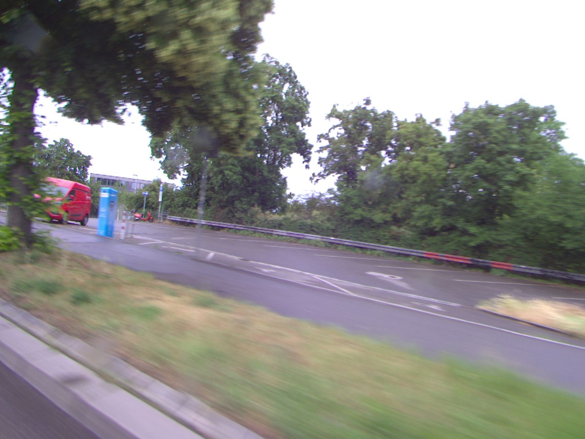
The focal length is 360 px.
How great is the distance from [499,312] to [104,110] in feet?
37.8

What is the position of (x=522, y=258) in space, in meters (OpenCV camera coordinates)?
(11.85, 1.94, 18.09)

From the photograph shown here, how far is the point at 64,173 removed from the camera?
5802 cm

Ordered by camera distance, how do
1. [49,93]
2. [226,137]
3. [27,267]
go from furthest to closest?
[226,137]
[49,93]
[27,267]

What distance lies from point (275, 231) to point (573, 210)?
17577mm

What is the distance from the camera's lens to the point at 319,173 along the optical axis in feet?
104

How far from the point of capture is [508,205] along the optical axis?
792 inches

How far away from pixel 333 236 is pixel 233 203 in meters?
10.6

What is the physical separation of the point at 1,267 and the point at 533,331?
31.8ft

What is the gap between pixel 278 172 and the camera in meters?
30.0

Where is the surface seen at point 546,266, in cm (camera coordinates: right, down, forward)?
(1406, 251, 1935)

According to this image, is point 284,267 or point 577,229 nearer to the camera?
point 284,267

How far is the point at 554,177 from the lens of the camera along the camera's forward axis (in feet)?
57.0

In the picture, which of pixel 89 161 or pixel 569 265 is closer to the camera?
pixel 569 265

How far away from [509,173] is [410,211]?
6674mm

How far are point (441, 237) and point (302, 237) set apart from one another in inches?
363

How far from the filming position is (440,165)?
19.7 meters

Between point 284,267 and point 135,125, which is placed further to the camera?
point 284,267

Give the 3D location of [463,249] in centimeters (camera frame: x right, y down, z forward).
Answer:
(957, 161, 1972)

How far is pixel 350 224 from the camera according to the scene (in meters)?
24.0

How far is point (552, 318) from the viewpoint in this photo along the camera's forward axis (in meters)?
7.95

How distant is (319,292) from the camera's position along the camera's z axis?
7661 mm

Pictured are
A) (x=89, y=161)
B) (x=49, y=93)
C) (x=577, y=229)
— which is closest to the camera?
(x=49, y=93)
